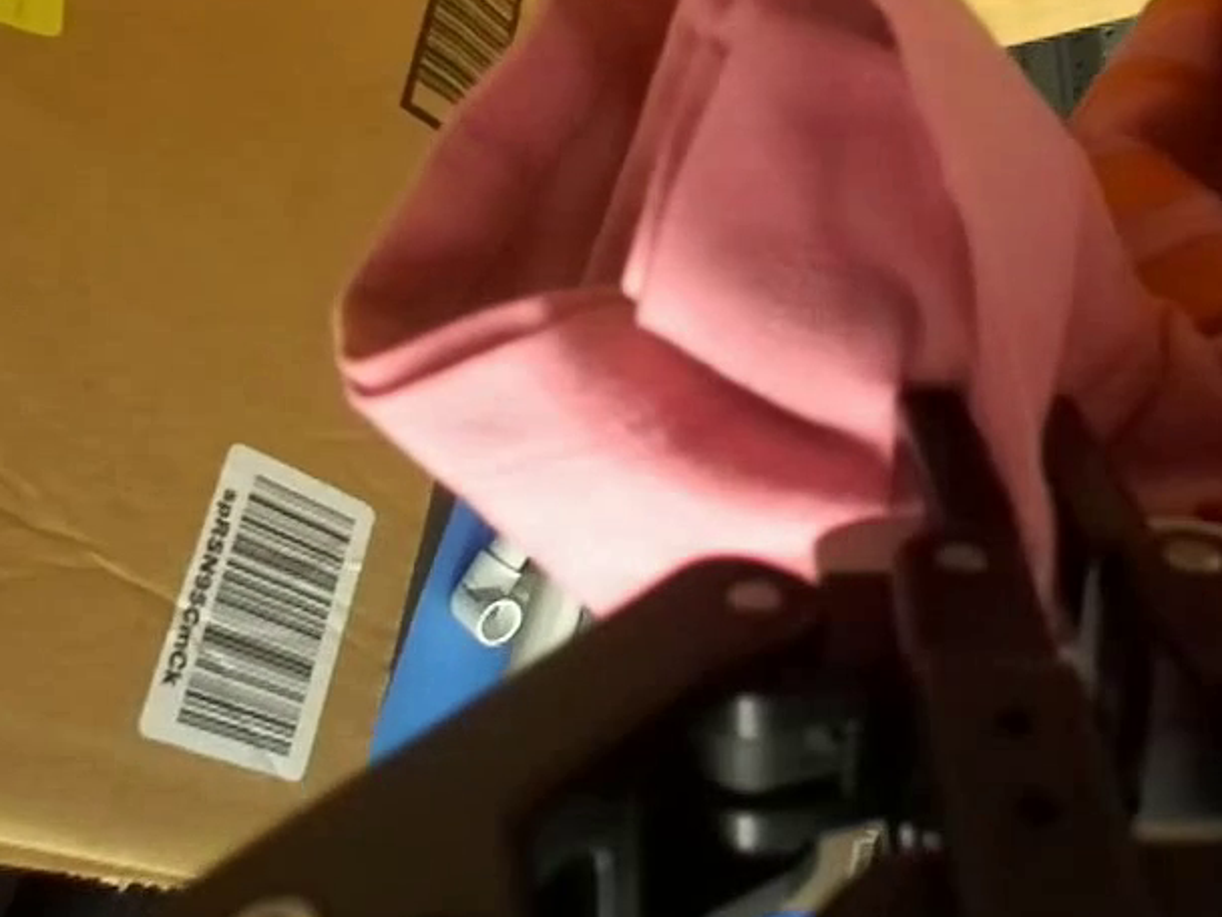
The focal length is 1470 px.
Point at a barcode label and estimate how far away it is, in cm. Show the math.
Position in the image: (260, 614)
Edges: (217, 762), (305, 473)
Size in the image = √((305 - 217)² + (762 - 473)²) = 302 px
Real size ≈ 7.6 cm
Distance = focal length × real size / size in the image = 1470 × 7.6 / 302 = 37.0 cm
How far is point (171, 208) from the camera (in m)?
0.38
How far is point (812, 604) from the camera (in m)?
0.12
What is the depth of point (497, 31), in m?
0.49
